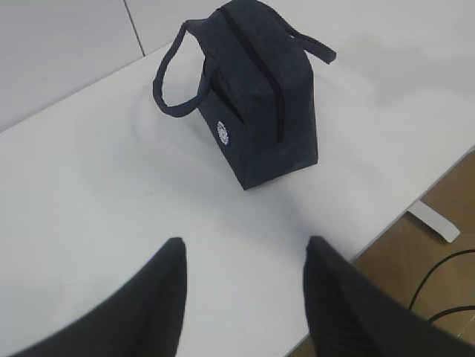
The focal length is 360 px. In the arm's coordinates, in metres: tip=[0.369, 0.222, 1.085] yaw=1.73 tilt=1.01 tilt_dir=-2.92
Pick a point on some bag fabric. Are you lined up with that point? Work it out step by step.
Bag fabric: at (264, 120)
Where the gripper would land if it went straight down: below the image
Offset right in the image ≈ 0.007 m
Offset up in the image ≈ 0.262 m
Image right, in the arm's axes = (cos(yaw), sin(yaw)) = (cos(1.73), sin(1.73)) = (-0.159, 0.987)
Image up, in the arm's axes = (-sin(yaw), cos(yaw)) = (-0.987, -0.159)
Move = offset right × image right + offset up × image up = 0.007 × (-0.159, 0.987) + 0.262 × (-0.987, -0.159) = (-0.260, -0.035) m
Goal = tip + move = (0.369, 0.222) + (-0.260, -0.035) = (0.109, 0.187) m
Length of the move = √((-0.260)² + (-0.035)²) = 0.262 m
Lined up (within 0.02 m)? 0.262 ≥ 0.02, so no
